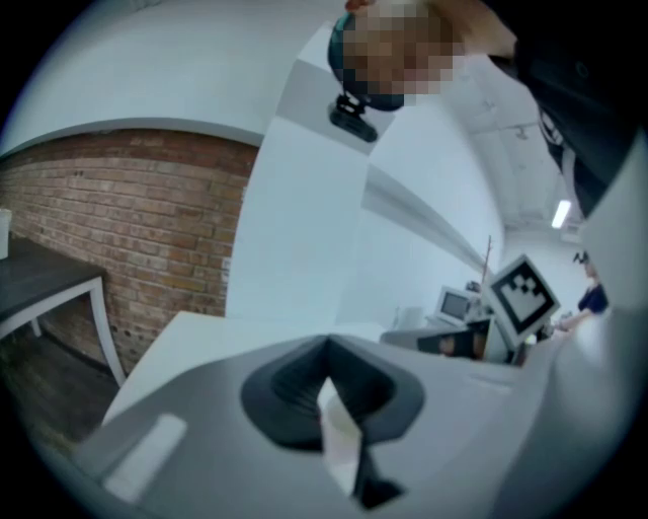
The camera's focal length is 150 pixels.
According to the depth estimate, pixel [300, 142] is 44.3 cm from the camera.
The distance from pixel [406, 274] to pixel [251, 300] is 100.6 cm.
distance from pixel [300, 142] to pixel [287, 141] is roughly 4.5 cm
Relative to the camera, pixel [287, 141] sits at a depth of 42.6 cm.
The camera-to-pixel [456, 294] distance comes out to 84.5 cm.
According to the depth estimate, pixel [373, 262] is 87.3 cm from the camera.
